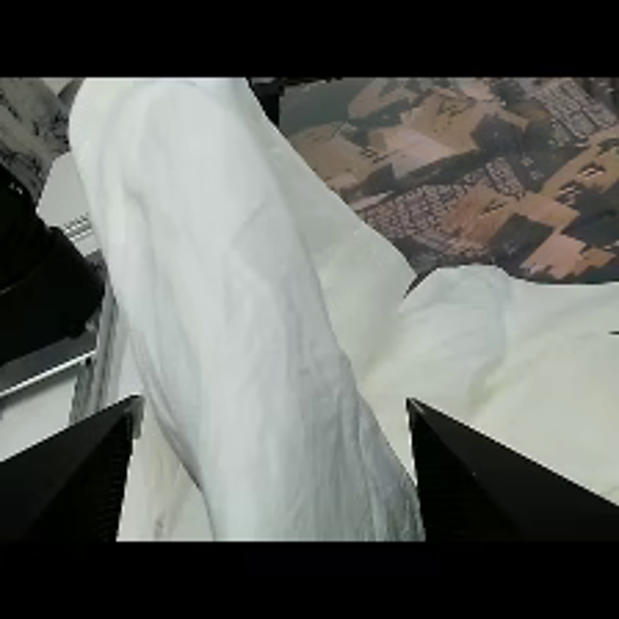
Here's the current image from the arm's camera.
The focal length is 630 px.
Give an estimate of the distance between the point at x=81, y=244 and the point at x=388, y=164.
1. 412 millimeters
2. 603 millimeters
1
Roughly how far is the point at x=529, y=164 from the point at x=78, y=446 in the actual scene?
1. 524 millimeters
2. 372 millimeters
1
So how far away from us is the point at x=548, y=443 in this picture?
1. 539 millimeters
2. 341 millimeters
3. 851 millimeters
2
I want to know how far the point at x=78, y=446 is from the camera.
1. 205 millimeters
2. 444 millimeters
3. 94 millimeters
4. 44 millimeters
3
